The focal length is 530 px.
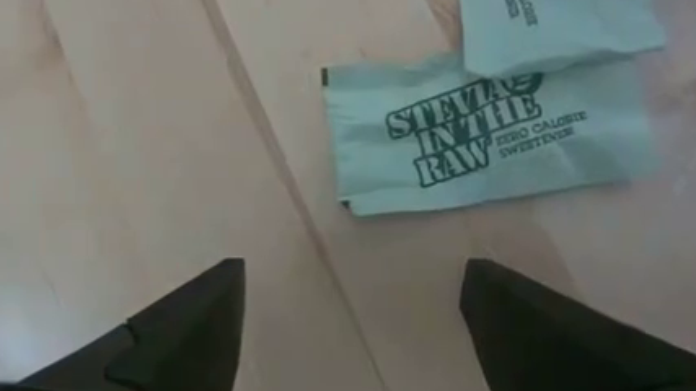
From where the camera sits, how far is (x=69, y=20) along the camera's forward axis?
0.416 feet

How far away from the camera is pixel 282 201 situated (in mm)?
114

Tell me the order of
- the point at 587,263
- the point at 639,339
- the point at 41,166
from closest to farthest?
1. the point at 639,339
2. the point at 587,263
3. the point at 41,166

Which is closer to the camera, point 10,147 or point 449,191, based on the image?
point 449,191

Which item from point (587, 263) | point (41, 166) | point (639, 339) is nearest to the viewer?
point (639, 339)

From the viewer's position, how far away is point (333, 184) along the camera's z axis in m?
0.11

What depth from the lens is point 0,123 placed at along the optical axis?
12.9 centimetres

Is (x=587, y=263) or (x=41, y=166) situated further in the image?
(x=41, y=166)

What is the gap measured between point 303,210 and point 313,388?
3.7 centimetres

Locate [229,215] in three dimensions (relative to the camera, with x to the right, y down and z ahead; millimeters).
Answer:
(-26, 5, 116)

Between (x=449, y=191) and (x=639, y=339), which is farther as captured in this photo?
(x=449, y=191)

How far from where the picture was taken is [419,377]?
0.11m

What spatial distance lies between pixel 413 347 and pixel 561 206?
0.04 meters

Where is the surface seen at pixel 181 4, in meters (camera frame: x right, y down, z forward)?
(-0.039, -0.045, 0.121)

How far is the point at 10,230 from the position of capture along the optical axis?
12.7 cm

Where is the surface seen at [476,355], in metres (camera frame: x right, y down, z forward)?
(0.025, 0.031, 0.105)

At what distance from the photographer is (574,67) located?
105mm

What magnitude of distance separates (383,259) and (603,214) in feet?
0.14

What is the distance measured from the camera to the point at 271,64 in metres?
0.12

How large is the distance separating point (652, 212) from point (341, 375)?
0.07m

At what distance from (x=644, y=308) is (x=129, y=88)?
0.12m

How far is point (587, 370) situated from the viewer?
0.07 metres

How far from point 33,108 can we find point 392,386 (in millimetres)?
108
